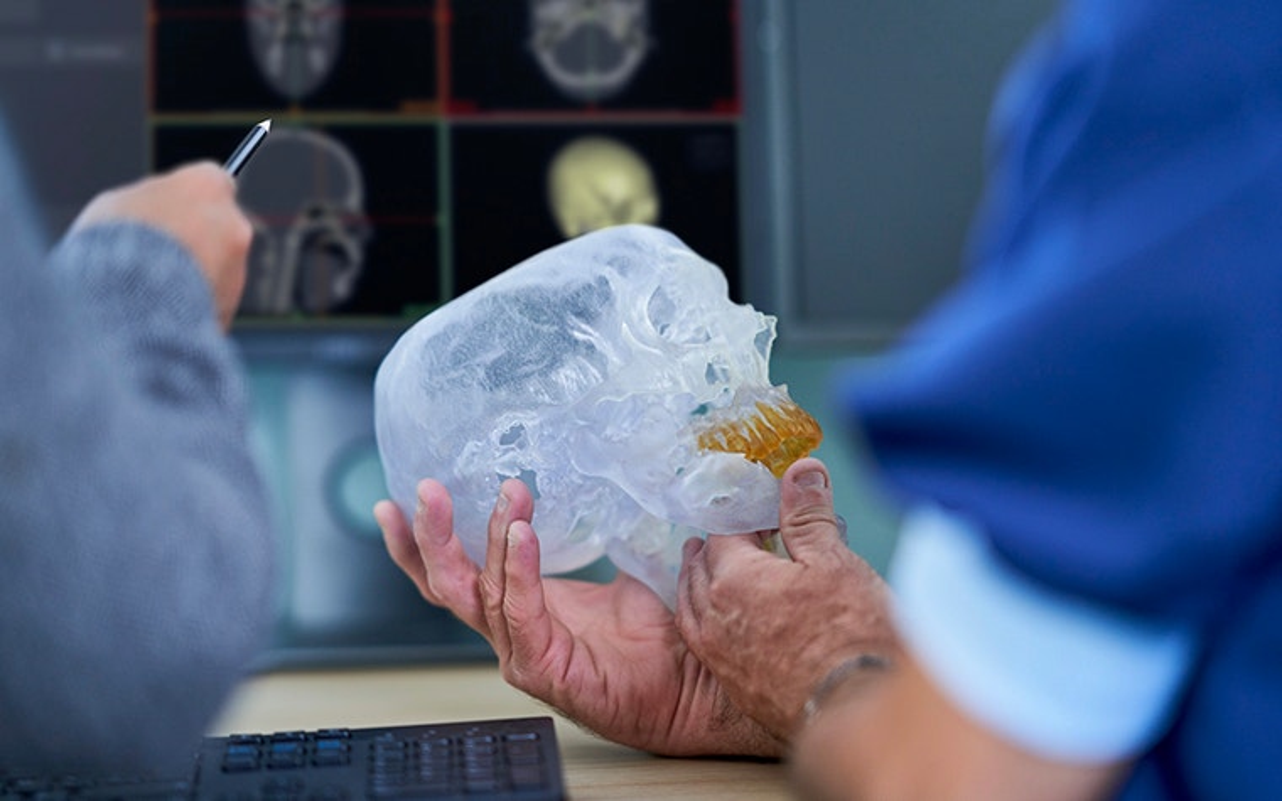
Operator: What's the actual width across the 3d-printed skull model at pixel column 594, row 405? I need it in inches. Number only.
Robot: 5.8
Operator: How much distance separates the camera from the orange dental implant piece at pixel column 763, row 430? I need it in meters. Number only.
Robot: 0.915
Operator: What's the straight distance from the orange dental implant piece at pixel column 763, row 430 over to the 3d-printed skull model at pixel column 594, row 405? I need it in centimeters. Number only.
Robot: 7.7
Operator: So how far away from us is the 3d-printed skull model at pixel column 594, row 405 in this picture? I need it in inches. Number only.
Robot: 36.9
